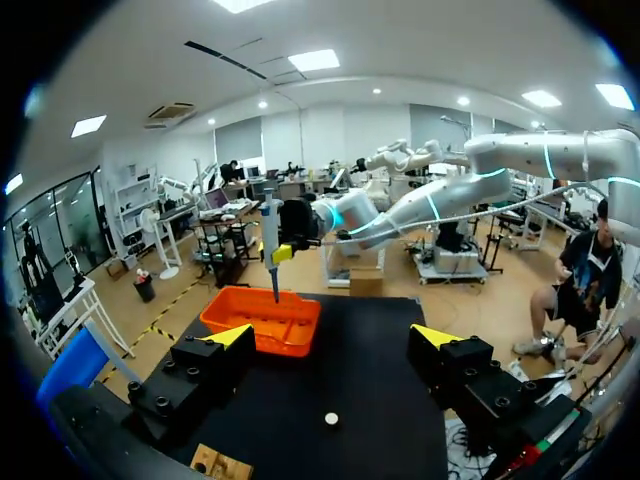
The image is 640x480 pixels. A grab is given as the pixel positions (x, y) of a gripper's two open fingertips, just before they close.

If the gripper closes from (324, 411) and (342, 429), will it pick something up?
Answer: Yes

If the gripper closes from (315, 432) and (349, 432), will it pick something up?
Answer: No

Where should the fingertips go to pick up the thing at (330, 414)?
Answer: [[320, 422], [343, 419]]

